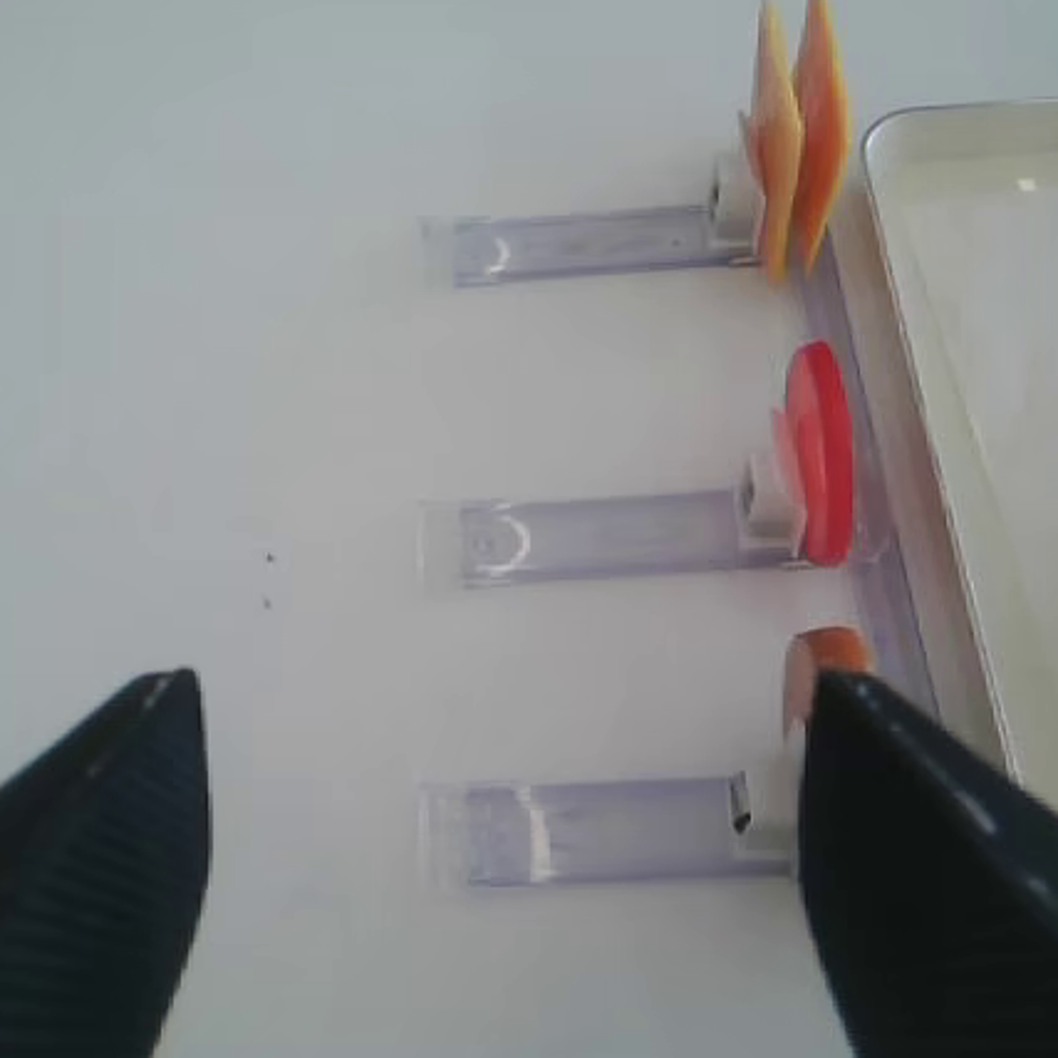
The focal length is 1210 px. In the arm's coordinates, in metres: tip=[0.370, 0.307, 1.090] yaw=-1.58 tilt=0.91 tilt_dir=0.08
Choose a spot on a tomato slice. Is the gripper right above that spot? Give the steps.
Tomato slice: pixel (818, 405)
Where the gripper would land: (600, 1028)
Error right in the image ≈ 0.084 m
Error up in the image ≈ 0.180 m
Image right, in the arm's axes = (cos(yaw), sin(yaw)) = (cos(-1.58), sin(-1.58)) = (-0.009, -1.000)
Image up, in the arm's axes = (-sin(yaw), cos(yaw)) = (1.000, -0.009)
Move = error right × image right + error up × image up = 0.084 × (-0.009, -1.000) + 0.180 × (1.000, -0.009) = (0.179, -0.086) m
Goal = tip + move = (0.370, 0.307) + (0.179, -0.086) = (0.549, 0.221) m
Length of the move = √(0.179² + (-0.086)²) = 0.199 m
Lined up (within 0.02 m)? 0.199 ≥ 0.02, so no
